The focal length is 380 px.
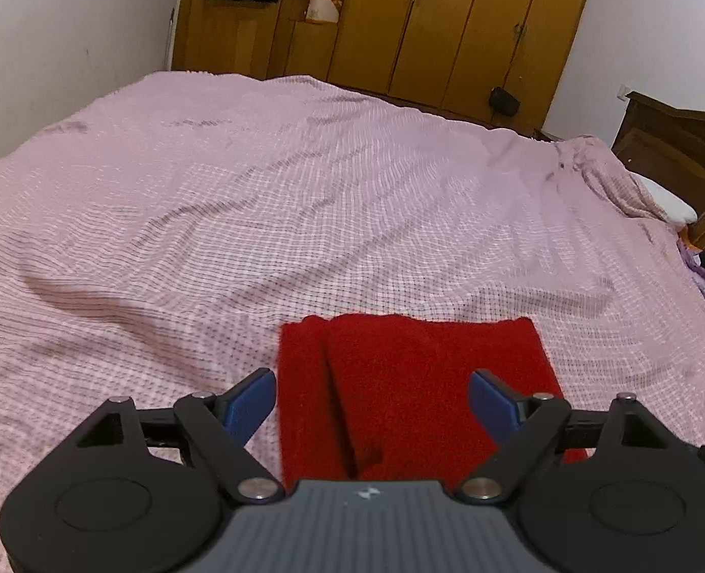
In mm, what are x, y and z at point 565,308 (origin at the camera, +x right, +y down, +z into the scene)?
(283, 28, 450)

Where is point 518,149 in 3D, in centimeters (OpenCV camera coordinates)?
(57.0, -48.0, 117.3)

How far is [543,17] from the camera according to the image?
6.231ft

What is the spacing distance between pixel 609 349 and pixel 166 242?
1.846 ft

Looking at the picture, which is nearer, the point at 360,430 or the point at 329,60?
the point at 360,430

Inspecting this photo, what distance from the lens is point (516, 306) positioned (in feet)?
1.386

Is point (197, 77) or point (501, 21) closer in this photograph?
point (197, 77)

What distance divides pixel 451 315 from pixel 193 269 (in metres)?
0.270

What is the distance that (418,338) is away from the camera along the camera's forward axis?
31.9cm

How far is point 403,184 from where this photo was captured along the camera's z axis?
0.656 m

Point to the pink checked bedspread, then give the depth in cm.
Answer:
[270,197], 51.6 cm

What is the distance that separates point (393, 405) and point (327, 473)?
0.071 m

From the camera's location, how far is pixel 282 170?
59.4cm

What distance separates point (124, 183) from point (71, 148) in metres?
0.230

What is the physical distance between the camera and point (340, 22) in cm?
209.3

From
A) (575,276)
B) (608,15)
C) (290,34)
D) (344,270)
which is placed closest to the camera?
(344,270)

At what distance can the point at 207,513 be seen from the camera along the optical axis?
0.170ft

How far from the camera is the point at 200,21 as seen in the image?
242.5 centimetres

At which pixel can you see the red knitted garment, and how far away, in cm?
(423, 375), 29.3 cm
